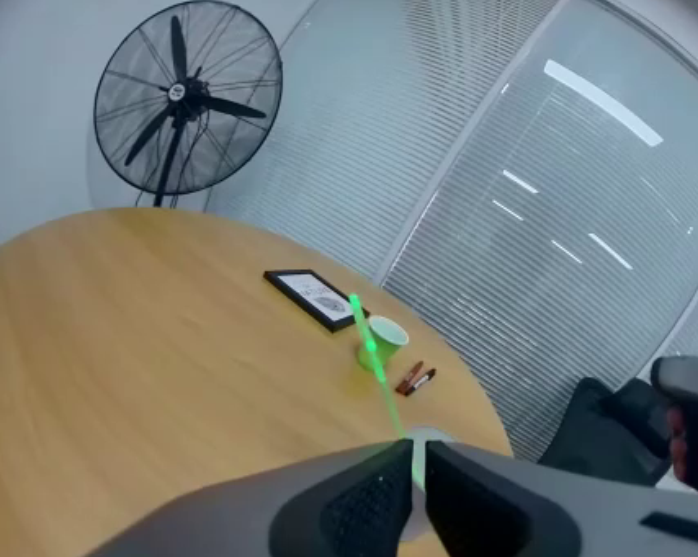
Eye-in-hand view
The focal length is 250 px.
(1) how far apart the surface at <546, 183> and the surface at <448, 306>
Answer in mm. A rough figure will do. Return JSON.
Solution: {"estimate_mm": 565}
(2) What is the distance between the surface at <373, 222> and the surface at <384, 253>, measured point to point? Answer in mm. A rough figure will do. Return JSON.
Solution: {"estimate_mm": 126}
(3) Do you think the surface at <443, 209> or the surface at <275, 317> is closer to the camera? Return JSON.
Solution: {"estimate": "surface at <275, 317>"}
